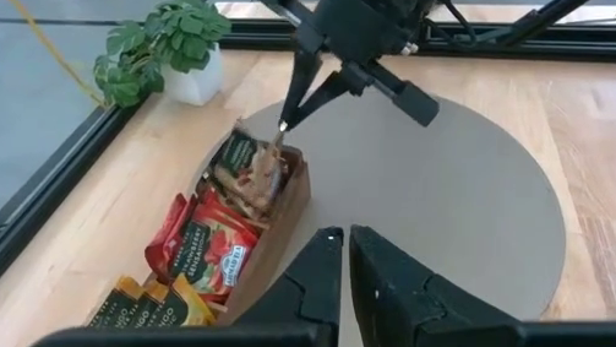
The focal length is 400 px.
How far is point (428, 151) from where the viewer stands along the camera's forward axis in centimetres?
44.8

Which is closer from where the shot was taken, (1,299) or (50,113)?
(1,299)

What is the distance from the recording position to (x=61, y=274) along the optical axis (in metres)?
0.379

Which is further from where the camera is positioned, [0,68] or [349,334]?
[0,68]

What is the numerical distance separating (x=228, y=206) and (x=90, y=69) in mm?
2399

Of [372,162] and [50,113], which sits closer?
[372,162]

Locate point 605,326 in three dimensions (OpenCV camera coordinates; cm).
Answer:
(2.6, 1.4, 3.5)

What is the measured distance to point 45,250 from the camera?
399mm

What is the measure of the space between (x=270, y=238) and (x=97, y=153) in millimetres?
290

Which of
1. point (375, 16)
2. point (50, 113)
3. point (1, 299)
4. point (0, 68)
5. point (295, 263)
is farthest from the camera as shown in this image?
point (0, 68)

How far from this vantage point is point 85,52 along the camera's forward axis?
2456mm

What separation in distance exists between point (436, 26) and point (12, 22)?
3.418 metres

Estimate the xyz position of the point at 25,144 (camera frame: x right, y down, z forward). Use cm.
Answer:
(-136.0, -14.1, 187.1)

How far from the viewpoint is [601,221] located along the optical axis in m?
0.368

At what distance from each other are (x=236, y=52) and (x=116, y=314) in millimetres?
473

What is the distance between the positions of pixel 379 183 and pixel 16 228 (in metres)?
0.378

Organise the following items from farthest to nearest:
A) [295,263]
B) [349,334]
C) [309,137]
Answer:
[309,137] > [349,334] > [295,263]

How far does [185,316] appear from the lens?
0.272 metres

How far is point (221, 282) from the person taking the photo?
303 mm

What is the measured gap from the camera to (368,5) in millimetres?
253

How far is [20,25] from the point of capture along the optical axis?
281.8 cm

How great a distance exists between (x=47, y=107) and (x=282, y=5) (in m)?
2.240

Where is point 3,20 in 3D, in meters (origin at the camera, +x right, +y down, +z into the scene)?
(-2.291, -1.150, 2.900)
